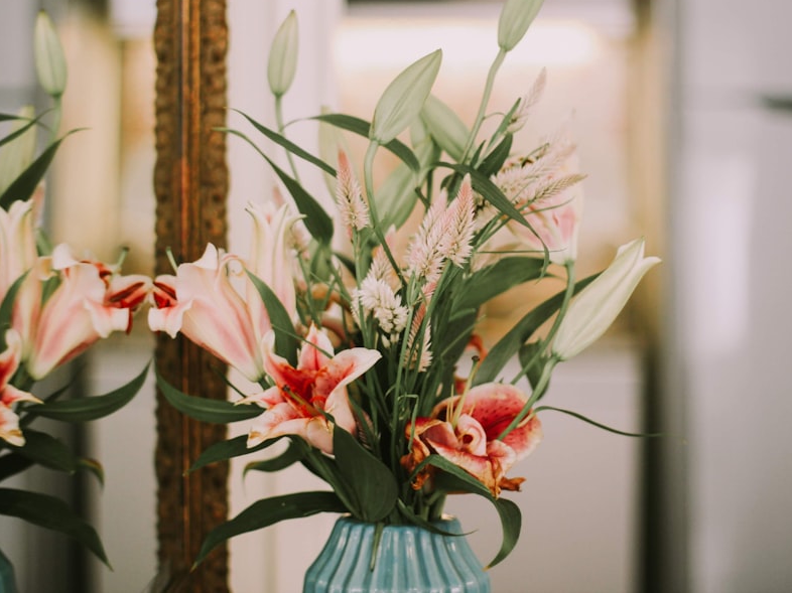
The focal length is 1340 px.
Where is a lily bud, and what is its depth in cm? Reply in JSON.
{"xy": [602, 300], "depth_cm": 107.4}
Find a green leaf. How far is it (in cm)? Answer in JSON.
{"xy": [270, 516], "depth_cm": 106.7}
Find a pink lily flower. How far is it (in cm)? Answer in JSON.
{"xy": [309, 393], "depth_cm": 102.2}
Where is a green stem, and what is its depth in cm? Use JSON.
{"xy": [483, 103], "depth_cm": 104.9}
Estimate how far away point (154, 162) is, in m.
1.357
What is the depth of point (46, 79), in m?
1.197
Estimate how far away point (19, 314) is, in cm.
110.8
